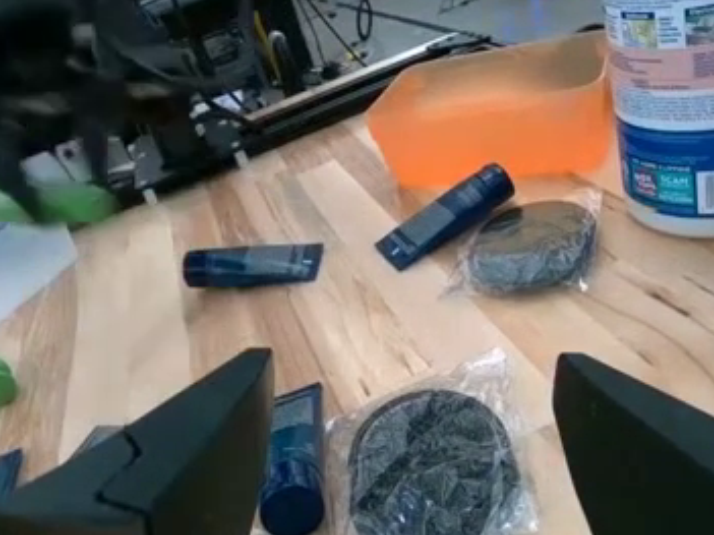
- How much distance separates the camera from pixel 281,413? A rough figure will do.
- 34 cm
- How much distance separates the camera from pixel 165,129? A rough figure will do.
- 72 cm
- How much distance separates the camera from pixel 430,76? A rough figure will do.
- 60 cm
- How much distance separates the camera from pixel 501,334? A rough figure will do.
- 37 cm
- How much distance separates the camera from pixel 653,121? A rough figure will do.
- 36 cm
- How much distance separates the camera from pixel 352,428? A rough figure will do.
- 34 cm
